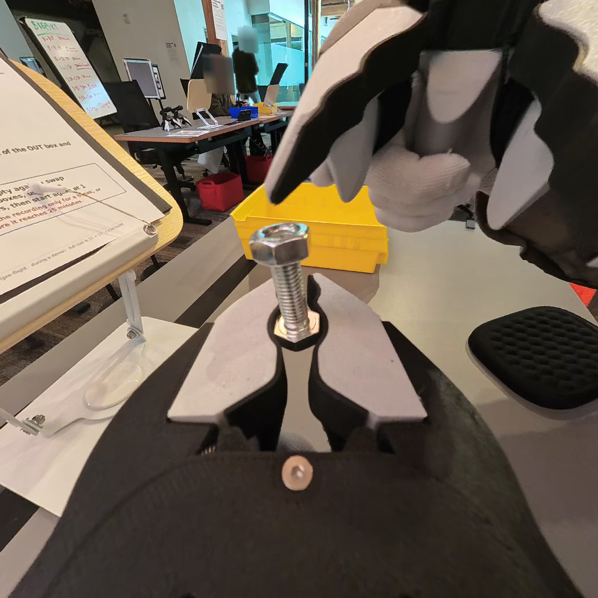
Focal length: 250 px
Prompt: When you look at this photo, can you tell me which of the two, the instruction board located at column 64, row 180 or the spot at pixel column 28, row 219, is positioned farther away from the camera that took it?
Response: the instruction board located at column 64, row 180

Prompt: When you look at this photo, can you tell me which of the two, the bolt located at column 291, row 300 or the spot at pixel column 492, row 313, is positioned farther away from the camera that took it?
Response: the spot at pixel column 492, row 313

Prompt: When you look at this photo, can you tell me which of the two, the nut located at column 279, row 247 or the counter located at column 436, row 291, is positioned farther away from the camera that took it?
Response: the counter

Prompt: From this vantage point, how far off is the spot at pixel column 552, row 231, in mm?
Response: roughly 179 millimeters

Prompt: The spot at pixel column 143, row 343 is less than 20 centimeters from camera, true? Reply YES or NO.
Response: NO

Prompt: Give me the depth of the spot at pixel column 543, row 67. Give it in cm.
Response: roughly 7.7 centimeters

